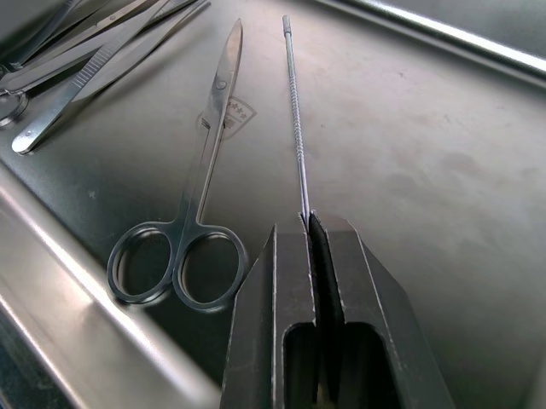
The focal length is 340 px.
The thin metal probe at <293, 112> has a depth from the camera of 147 mm.
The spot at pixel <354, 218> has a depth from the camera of 119 mm.
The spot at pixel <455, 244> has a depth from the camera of 112 mm.
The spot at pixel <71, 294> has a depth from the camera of 111 mm.
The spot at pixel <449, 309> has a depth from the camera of 100 mm.
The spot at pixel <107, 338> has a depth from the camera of 103 mm.
